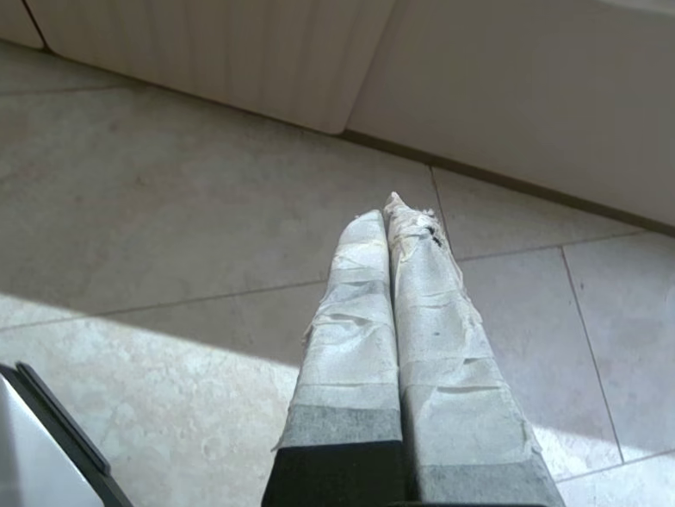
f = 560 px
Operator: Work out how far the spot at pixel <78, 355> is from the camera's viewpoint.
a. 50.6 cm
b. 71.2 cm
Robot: b.
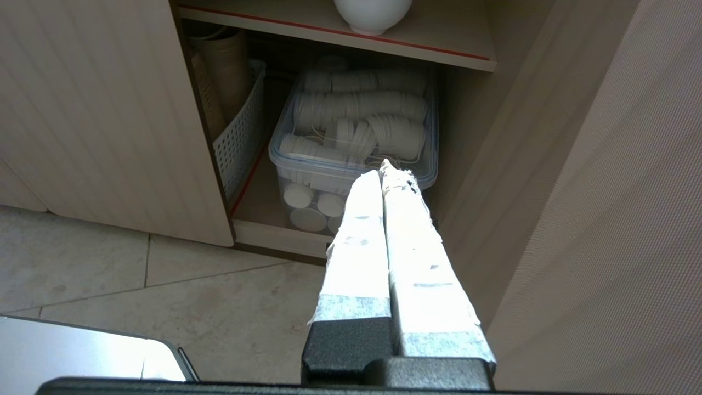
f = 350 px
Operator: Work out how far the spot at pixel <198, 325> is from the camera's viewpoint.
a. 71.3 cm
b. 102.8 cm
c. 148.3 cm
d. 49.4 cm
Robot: a.
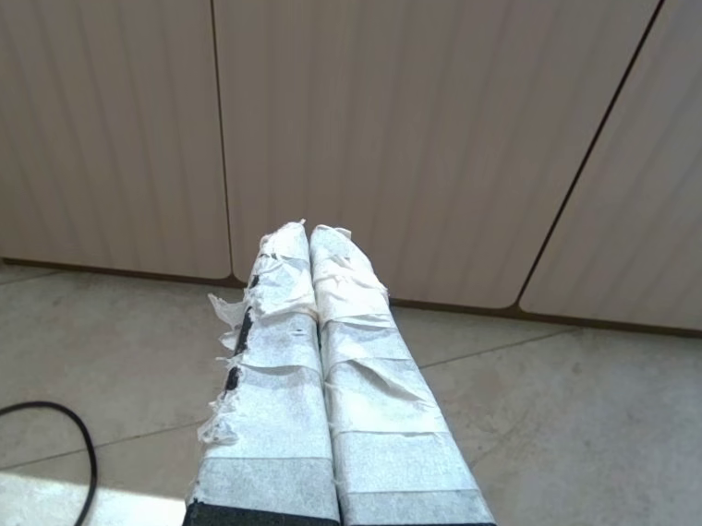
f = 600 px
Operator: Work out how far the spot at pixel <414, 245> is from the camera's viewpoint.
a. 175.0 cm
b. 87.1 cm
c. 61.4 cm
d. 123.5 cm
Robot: b.
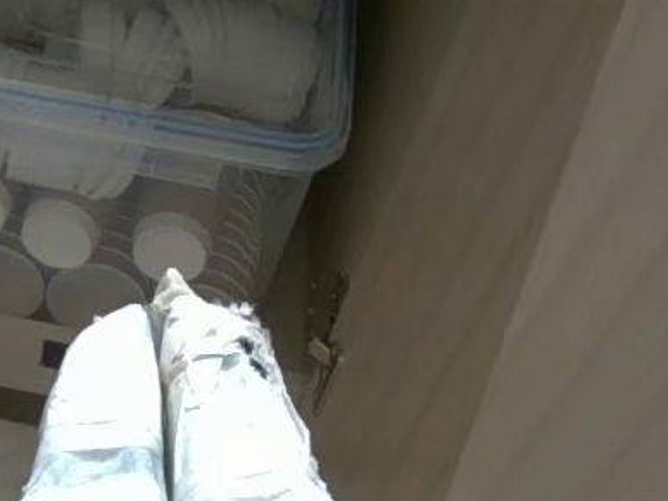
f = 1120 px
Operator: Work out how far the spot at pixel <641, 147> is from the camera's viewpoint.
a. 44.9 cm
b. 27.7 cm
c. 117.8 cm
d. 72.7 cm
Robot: a.
